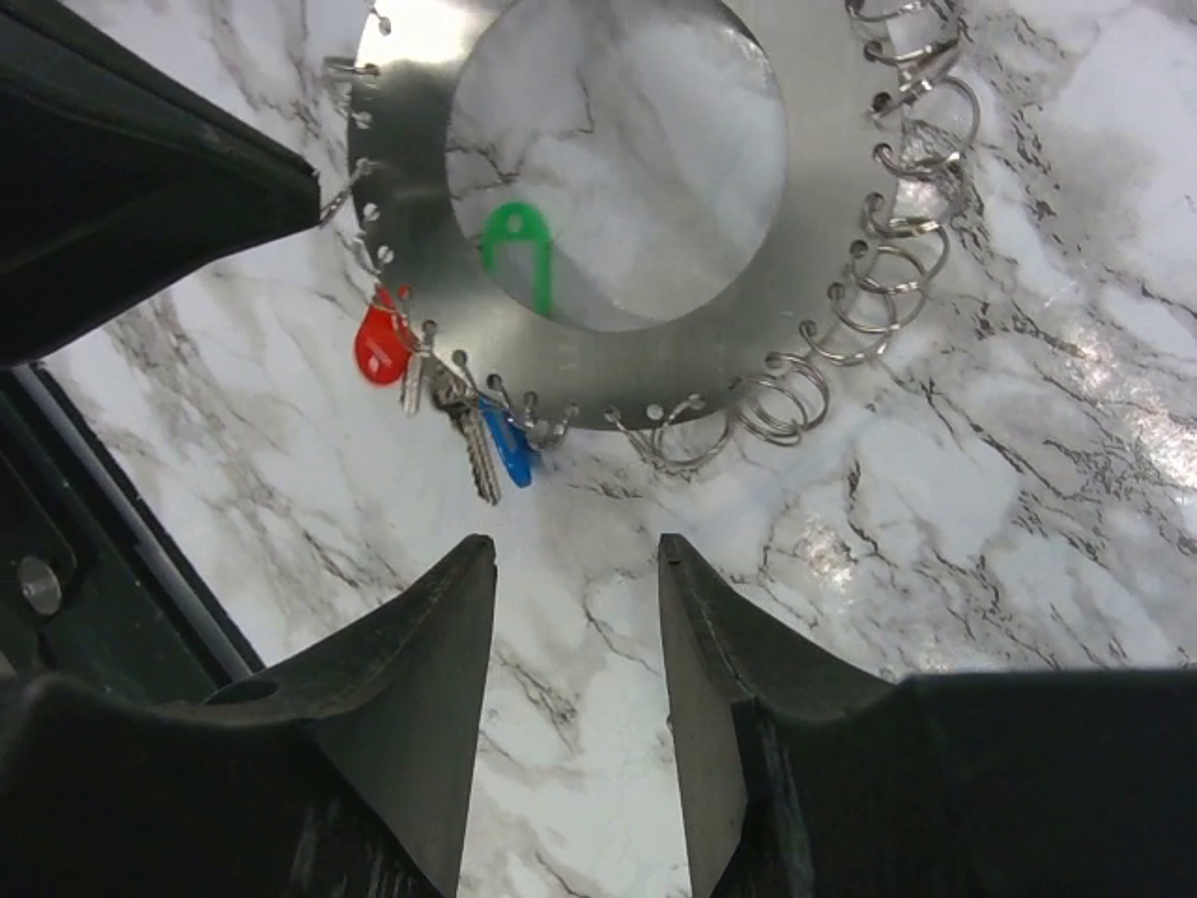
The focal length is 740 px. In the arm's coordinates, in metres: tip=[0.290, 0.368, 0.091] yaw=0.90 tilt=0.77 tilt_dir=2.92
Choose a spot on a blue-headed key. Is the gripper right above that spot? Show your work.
Blue-headed key: pixel (507, 448)
Going straight down, the gripper lands at: (683, 472)
Gap right in the image ≈ -0.053 m
Gap up in the image ≈ 0.005 m
Image right, in the arm's axes = (cos(yaw), sin(yaw)) = (cos(0.90), sin(0.90)) = (0.622, 0.783)
Image up, in the arm's axes = (-sin(yaw), cos(yaw)) = (-0.783, 0.622)
Move = gap right × image right + gap up × image up = -0.053 × (0.622, 0.783) + 0.005 × (-0.783, 0.622) = (-0.037, -0.038) m
New position = tip + move = (0.290, 0.368) + (-0.037, -0.038) = (0.253, 0.330) m
Distance to move = √((-0.037)² + (-0.038)²) = 0.053 m
Lined up (within 0.02 m)? 0.053 ≥ 0.02, so no
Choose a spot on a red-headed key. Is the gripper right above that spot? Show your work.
Red-headed key: pixel (384, 345)
Going straight down, the gripper lands at: (683, 472)
Gap right in the image ≈ -0.102 m
Gap up in the image ≈ 0.037 m
Image right, in the arm's axes = (cos(yaw), sin(yaw)) = (cos(0.90), sin(0.90)) = (0.622, 0.783)
Image up, in the arm's axes = (-sin(yaw), cos(yaw)) = (-0.783, 0.622)
Move = gap right × image right + gap up × image up = -0.102 × (0.622, 0.783) + 0.037 × (-0.783, 0.622) = (-0.092, -0.057) m
New position = tip + move = (0.290, 0.368) + (-0.092, -0.057) = (0.198, 0.311) m
Distance to move = √((-0.092)² + (-0.057)²) = 0.108 m
Lined up (within 0.02 m)? 0.108 ≥ 0.02, so no
